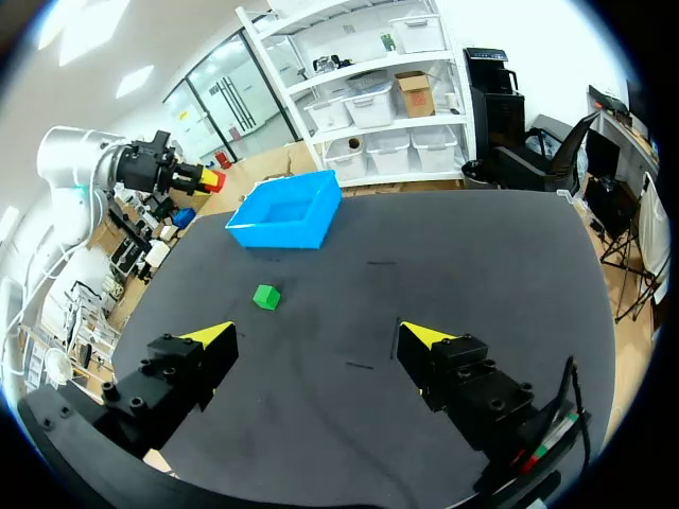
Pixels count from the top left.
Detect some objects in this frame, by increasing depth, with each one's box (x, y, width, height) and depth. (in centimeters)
- green cube: [253, 284, 28, 27]; 34.5 cm
- blue plastic bin: [226, 171, 116, 78]; 53.0 cm
- cardboard box: [395, 71, 40, 47]; 93.2 cm
- clear plastic storage box: [341, 81, 55, 47]; 108.9 cm
- white storage shelf: [311, 113, 156, 31]; 113.7 cm
- clear plastic storage box: [411, 126, 54, 47]; 119.2 cm
- clear plastic storage box: [303, 90, 49, 41]; 130.5 cm
- clear plastic storage box: [366, 129, 45, 46]; 135.3 cm
- clear plastic storage box: [324, 138, 43, 43]; 153.6 cm
- white storage shelf: [338, 156, 126, 32]; 155.5 cm

